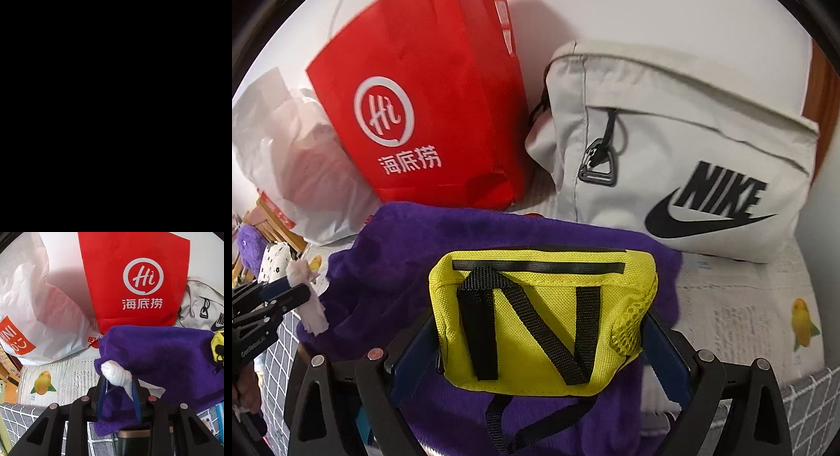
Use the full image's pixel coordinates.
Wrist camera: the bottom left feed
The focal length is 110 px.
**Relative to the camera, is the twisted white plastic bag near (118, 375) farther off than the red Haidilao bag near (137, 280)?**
Nope.

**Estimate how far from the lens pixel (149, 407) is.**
Looks like 6.6 cm.

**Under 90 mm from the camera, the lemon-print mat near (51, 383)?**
Nope.

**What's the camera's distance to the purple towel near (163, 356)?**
Roughly 21.6 cm.

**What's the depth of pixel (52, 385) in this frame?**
About 20.6 cm from the camera.

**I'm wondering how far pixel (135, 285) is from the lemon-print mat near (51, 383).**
It comes to 28.6 cm.

